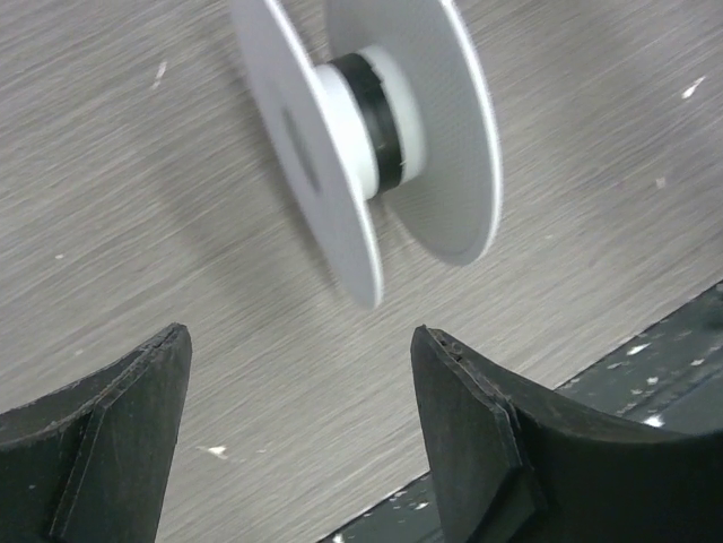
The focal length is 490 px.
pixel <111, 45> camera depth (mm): 360
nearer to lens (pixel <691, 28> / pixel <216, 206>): pixel <216, 206>
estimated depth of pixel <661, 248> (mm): 430
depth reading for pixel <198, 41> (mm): 372
